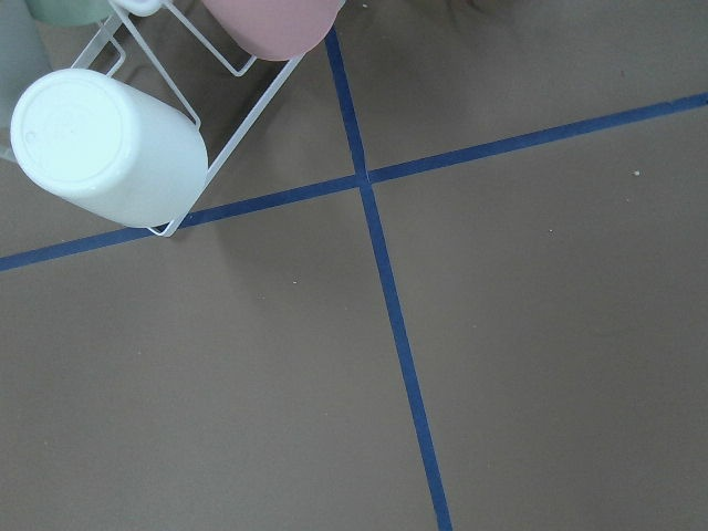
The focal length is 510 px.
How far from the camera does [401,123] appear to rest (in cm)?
38.6

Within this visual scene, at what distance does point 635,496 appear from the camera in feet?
1.240

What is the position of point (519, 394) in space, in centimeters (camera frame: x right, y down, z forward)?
(12.2, 9.3, 38.1)

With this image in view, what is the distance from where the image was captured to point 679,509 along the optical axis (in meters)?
0.377

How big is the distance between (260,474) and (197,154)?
237 millimetres

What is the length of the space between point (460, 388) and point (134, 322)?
0.819 feet

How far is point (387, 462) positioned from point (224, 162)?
257 mm

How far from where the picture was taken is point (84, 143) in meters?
0.229

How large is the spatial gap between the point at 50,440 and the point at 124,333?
0.325 feet

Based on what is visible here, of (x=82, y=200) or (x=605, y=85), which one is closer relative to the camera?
(x=82, y=200)

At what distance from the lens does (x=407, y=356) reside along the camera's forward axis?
383mm

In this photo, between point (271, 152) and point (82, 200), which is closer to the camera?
point (82, 200)

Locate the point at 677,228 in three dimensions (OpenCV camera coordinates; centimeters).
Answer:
(23.9, -3.0, 38.0)

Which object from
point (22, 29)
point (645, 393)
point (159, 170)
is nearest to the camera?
point (159, 170)

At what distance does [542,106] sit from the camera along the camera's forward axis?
38.4 centimetres

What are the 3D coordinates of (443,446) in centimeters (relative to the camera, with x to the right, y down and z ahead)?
(6.6, 13.2, 38.2)

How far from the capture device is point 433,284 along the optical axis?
0.384 metres

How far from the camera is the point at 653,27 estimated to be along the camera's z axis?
383 millimetres

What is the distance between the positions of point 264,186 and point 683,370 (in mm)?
339

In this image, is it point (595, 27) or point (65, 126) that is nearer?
point (65, 126)

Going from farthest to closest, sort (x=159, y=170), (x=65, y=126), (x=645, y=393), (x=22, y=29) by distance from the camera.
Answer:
(x=645, y=393) > (x=22, y=29) > (x=159, y=170) > (x=65, y=126)

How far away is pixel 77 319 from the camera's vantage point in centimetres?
38.9

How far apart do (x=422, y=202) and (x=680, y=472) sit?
0.906ft
